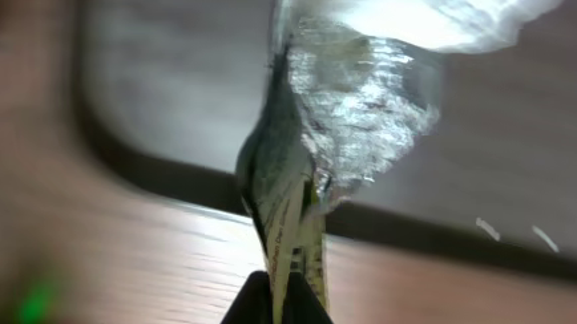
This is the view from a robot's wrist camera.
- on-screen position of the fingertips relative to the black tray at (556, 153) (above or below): Below
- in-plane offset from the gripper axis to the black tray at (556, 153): Right: 13.3 cm / down: 2.0 cm
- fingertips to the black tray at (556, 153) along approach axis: 10.6 cm
